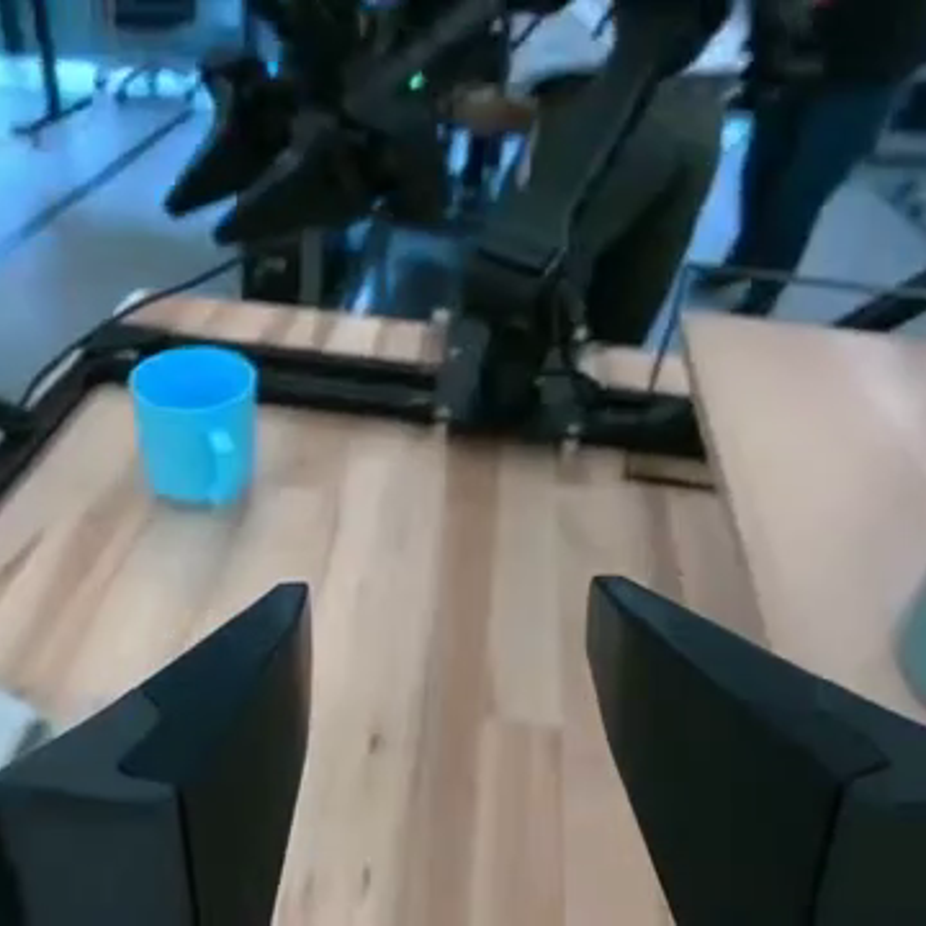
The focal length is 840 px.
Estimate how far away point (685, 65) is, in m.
0.606
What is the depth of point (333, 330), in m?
0.834
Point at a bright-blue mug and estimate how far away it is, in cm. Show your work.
Position in the image: (194, 425)
Edges: (194, 345), (194, 505)
Apparent span = 505 - 345 = 160 px
Actual span ≈ 11.6 cm
Distance from the camera = focal length × actual span / apparent span = 840 × 11.6 / 160 = 60.9 cm
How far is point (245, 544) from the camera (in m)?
0.580
